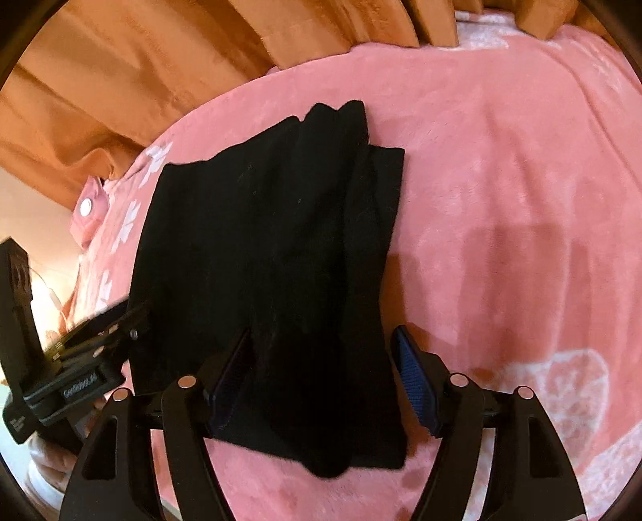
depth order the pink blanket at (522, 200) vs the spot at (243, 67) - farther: The spot at (243, 67)
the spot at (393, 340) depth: 10.4 cm
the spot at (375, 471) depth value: 8.7 cm
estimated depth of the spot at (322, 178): 13.5 cm
